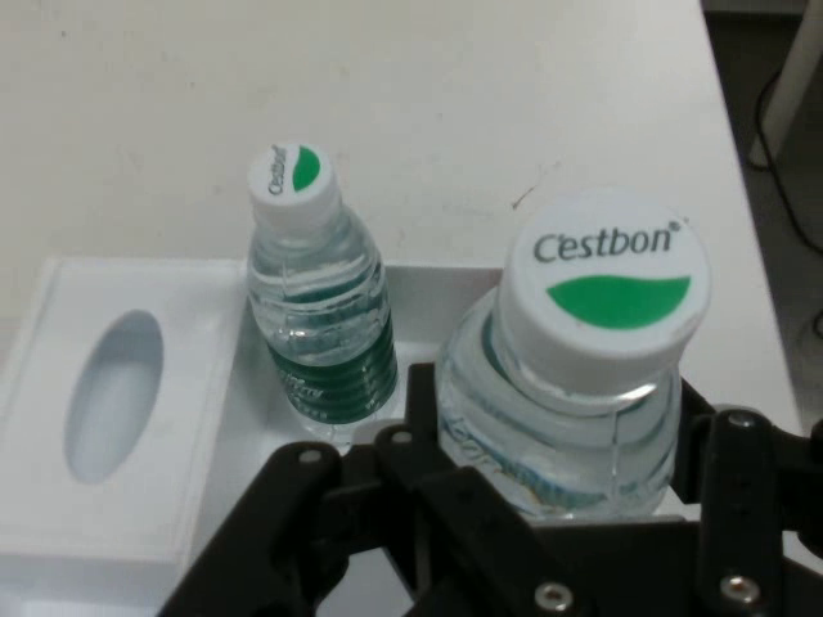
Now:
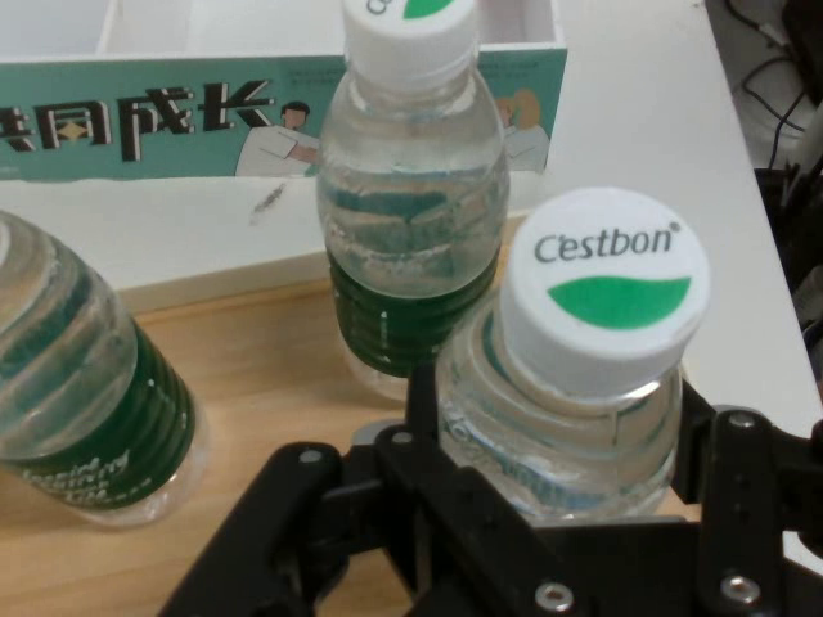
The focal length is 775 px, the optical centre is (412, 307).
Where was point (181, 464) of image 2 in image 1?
out of view
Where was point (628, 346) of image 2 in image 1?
moved
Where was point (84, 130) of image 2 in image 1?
out of view
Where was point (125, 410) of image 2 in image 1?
out of view
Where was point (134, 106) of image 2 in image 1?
out of view
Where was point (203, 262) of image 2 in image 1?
out of view
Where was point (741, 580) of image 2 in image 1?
on the gripper
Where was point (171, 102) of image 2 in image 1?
out of view
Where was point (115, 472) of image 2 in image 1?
out of view
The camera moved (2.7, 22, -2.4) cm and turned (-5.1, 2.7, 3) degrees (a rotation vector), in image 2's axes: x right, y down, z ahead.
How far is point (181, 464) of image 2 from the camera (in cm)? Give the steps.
Match in image 1: out of view, so can't triangulate
Depth by eye: about 29.0 cm
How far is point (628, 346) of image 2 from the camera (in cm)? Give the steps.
Match in image 1: it moved, so can't triangulate
Depth by eye: about 13.2 cm
